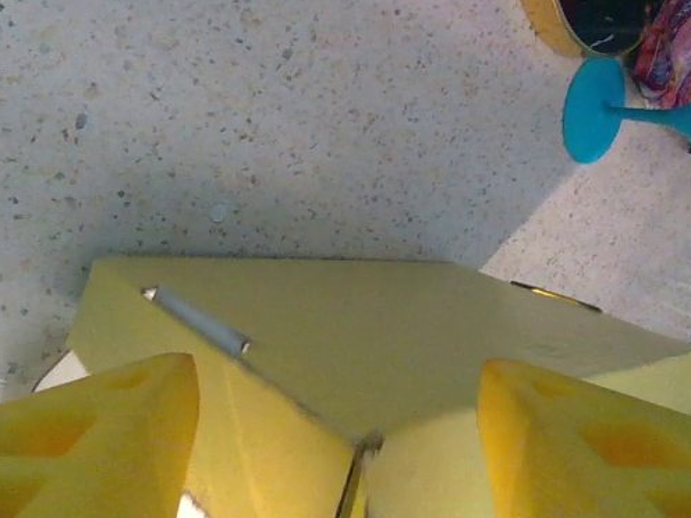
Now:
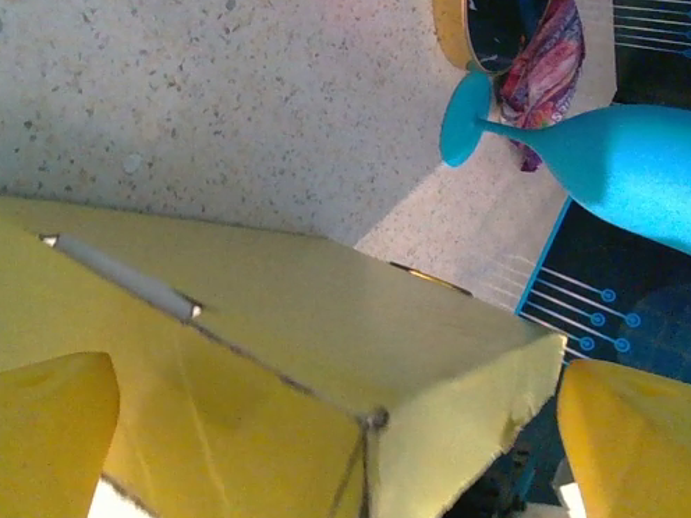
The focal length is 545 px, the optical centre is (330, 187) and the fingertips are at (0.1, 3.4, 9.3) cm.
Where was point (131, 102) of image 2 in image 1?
[208, 159]
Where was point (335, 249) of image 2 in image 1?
[441, 271]
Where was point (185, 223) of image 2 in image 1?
[277, 262]
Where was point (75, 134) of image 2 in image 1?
[163, 195]
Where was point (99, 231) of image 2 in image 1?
[189, 280]
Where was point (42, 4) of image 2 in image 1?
[115, 94]
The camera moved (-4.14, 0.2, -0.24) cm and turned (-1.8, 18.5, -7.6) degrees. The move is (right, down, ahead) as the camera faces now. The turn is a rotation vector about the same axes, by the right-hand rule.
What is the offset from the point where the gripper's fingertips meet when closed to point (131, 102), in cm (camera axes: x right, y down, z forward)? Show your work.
In image 1: (208, 159)
Lens distortion: small
With the camera's turn undone = (208, 159) rotated by (1.8, -18.5, 7.6) degrees = (8, 106)
Parallax in x = 8 - 131 = -123 px
Pixels from centre = 8 - 330 = -322 px
Depth = (focal length · move right - pixels from centre · move ahead) / parallax = (545 · (-4.14) - (-322) · (-0.24)) / (-123) = (-2256.3 - 77.28) / (-123) = -2333.58 / (-123) = 19.0 cm
Right of the camera = (x - centre x) · depth / focal length = (131 - 330) · 19.0 / 545 = -6.9 cm
Down from the camera = (y - centre y) · depth / focal length = (102 - 187) · 19.0 / 545 = -3.0 cm
From the fingertips = (right, down, depth) - fingertips = (-6.9, -3.0, 19.0) - (0.1, 3.4, 9.3) = (-7.0, -6.4, 9.7) cm
Between the fingers? no
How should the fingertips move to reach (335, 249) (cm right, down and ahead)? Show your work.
In image 1: (441, 271)
Lens distortion: small
With the camera's turn undone = (441, 271) rotated by (1.8, -18.5, 7.6) degrees = (253, 255)
Parallax in x = 253 - 335 = -82 px
Pixels from centre = 253 - 330 = -77 px
Depth = (focal length · move right - pixels from centre · move ahead) / parallax = (545 · (-4.14) - (-77) · (-0.24)) / (-82) = (-2256.3 - 18.48) / (-82) = -2274.78 / (-82) = 27.7 cm
Right of the camera = (x - centre x) · depth / focal length = (335 - 330) · 27.7 / 545 = 0.3 cm
Down from the camera = (y - centre y) · depth / focal length = (249 - 187) · 27.7 / 545 = 3.2 cm
From the fingertips = (right, down, depth) - fingertips = (0.3, 3.2, 27.7) - (0.1, 3.4, 9.3) = (0.2, -0.2, 18.4) cm
Between the fingers? no
